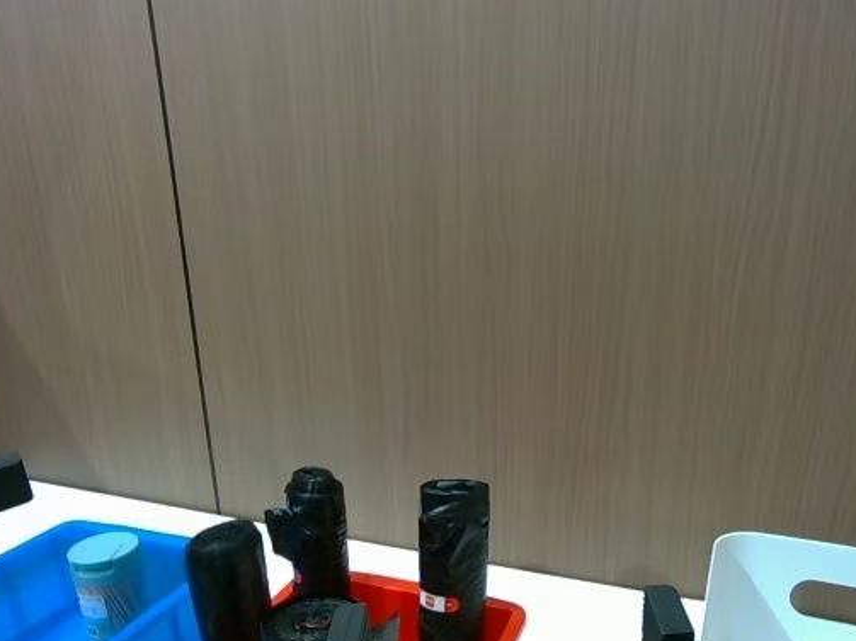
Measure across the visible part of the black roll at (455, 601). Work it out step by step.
True size ≈ 4.1 cm
Edge pixels: (421, 601), (484, 601)
Size in pixels = 484 - 421 = 63 px
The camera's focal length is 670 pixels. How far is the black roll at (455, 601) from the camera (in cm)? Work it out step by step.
Distance from the camera = focal length × true size / size in pixels = 670 × 4.1 / 63 = 43.6 cm
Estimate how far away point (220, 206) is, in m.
0.631
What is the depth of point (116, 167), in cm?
64.9
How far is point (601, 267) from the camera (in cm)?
54.1
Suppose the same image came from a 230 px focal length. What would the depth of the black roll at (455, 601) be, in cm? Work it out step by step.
Distance from the camera = focal length × true size / size in pixels = 230 × 4.1 / 63 = 15.0 cm
